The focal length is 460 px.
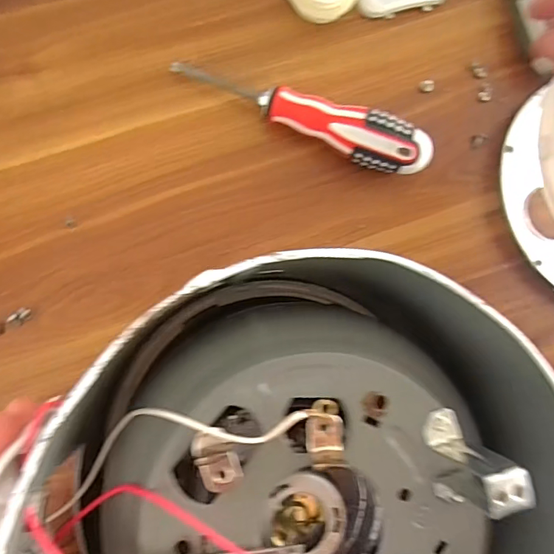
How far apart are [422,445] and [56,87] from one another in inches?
12.78

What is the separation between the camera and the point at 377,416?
0.183 m

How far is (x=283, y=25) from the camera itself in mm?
345

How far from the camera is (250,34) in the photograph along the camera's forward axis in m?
0.343

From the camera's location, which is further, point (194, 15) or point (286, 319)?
point (194, 15)

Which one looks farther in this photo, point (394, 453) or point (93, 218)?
point (93, 218)

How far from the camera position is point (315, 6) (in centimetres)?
33.4

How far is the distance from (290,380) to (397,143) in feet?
0.633

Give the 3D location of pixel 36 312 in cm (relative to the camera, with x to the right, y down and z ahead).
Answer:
(-15.7, 2.3, 29.8)

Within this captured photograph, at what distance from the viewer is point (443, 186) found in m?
0.339

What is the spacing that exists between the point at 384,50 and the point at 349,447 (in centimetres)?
29.9

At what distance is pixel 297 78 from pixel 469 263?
0.187 metres

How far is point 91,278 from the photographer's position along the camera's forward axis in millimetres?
306

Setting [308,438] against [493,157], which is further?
[493,157]

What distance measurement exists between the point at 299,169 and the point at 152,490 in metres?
0.234

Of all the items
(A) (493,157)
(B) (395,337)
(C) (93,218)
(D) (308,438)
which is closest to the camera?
(D) (308,438)

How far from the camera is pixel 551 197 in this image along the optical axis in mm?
333

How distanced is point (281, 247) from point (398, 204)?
9.2cm

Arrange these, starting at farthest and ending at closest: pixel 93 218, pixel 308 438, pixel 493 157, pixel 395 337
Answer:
pixel 493 157 → pixel 93 218 → pixel 395 337 → pixel 308 438

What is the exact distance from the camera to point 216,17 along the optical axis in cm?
34.1

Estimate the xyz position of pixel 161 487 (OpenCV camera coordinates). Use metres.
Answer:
(-0.043, 0.078, 0.170)

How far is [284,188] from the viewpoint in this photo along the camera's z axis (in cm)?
33.0

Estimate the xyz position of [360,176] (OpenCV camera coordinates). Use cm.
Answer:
(6.1, -7.3, 33.4)
